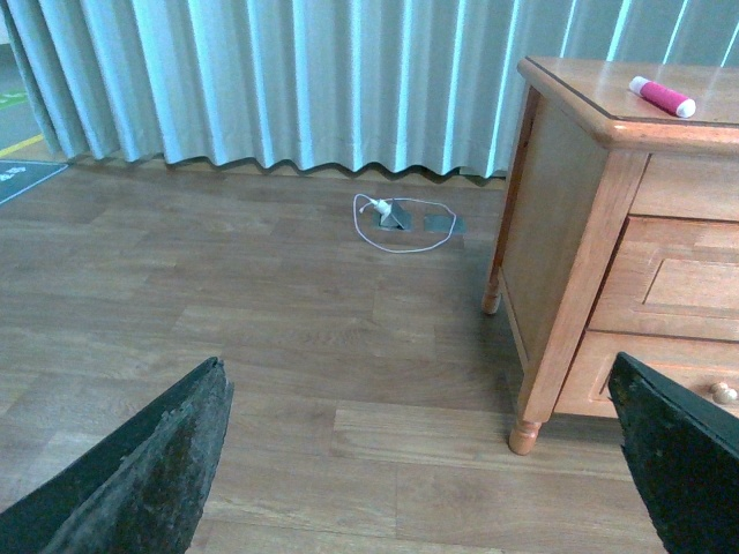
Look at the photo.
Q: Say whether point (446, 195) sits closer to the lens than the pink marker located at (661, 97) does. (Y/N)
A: N.
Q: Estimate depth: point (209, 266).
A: 1143 mm.
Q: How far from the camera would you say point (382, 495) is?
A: 653 mm.
